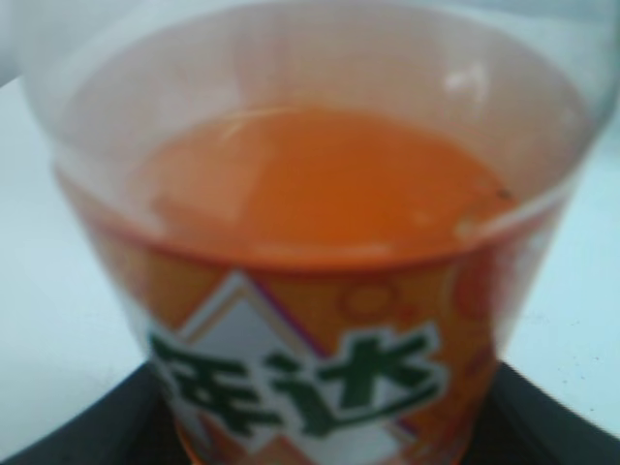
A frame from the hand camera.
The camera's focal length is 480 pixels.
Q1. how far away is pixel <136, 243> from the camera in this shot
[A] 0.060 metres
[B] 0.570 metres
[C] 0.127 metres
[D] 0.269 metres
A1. D

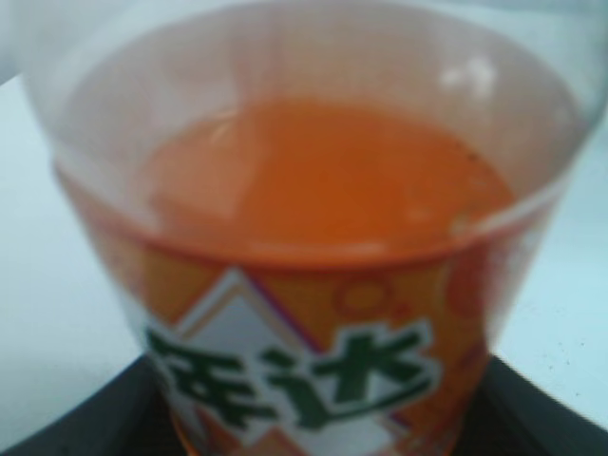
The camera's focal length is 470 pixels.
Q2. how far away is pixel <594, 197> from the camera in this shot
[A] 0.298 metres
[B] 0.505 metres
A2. A

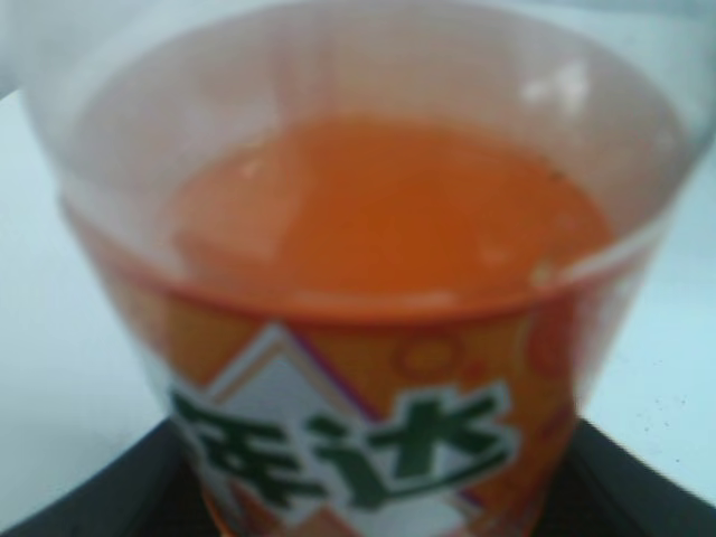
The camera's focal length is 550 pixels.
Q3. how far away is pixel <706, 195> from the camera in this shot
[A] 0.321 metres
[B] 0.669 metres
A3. A

